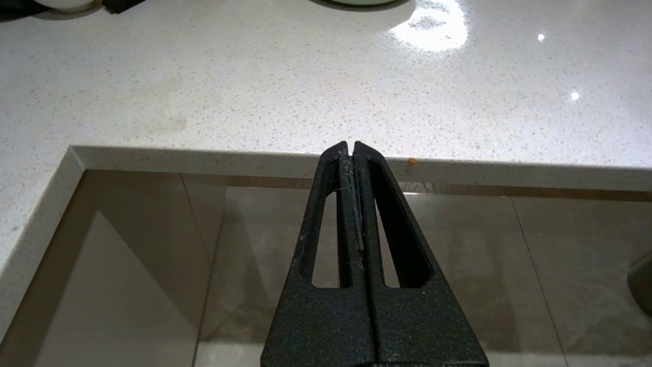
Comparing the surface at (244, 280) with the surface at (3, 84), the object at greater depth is the surface at (244, 280).
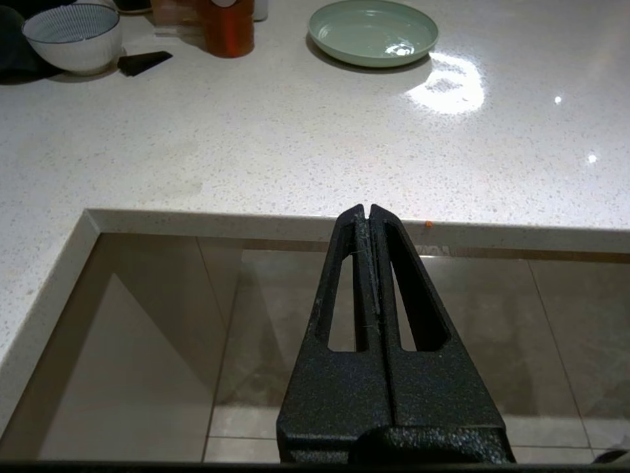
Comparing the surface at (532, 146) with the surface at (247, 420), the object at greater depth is the surface at (247, 420).
